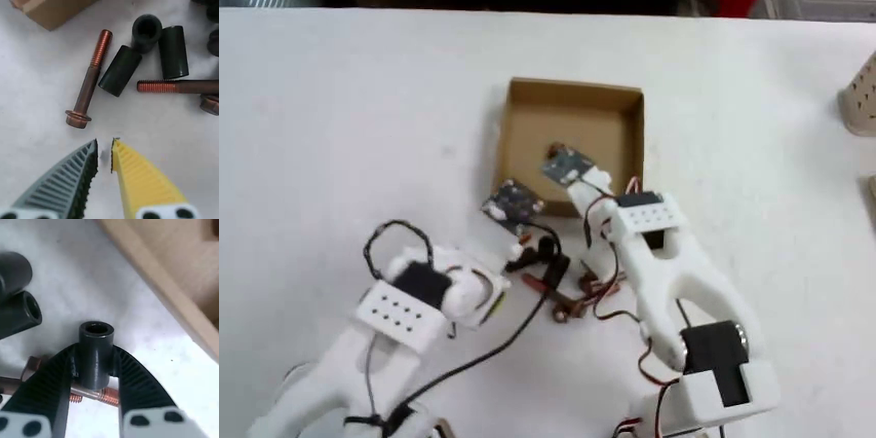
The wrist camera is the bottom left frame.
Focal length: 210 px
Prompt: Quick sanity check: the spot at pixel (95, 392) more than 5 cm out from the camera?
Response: Yes.

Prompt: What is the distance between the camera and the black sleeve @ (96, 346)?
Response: 10 cm.

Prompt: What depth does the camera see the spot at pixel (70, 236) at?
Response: 10 cm.

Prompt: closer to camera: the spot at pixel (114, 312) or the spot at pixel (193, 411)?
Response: The spot at pixel (114, 312).

